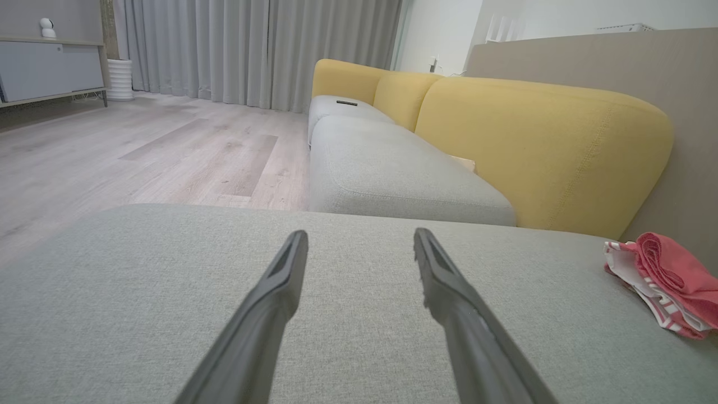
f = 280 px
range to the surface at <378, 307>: 27.6 cm
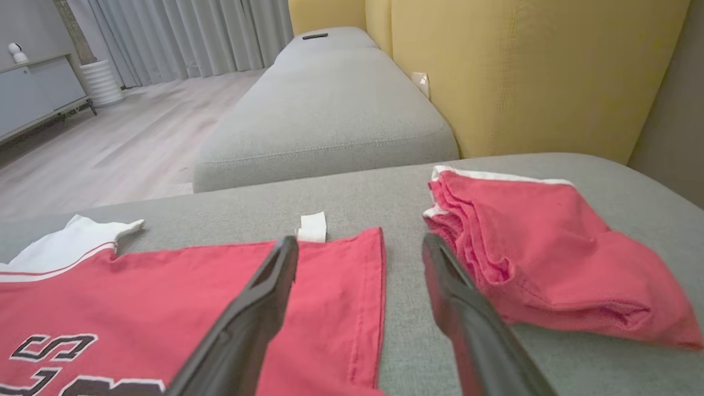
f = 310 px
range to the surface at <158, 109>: 252.2 cm
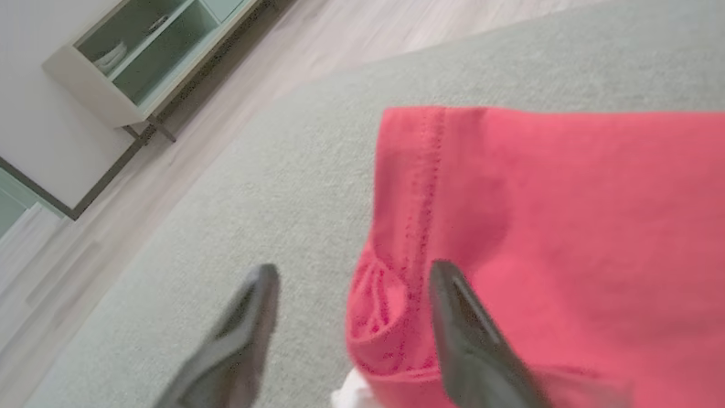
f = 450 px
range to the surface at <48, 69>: 178.3 cm
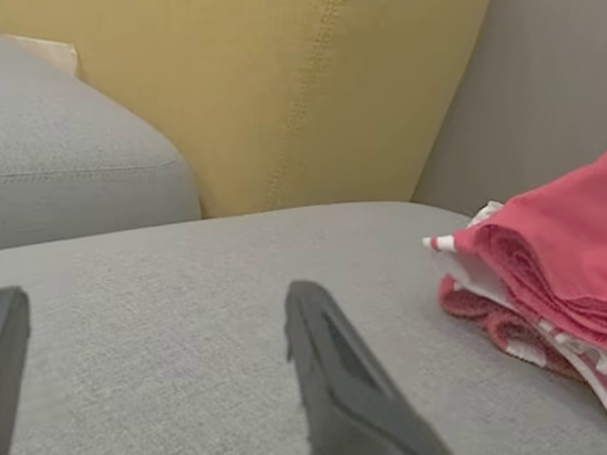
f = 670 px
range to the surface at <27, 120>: 59.1 cm
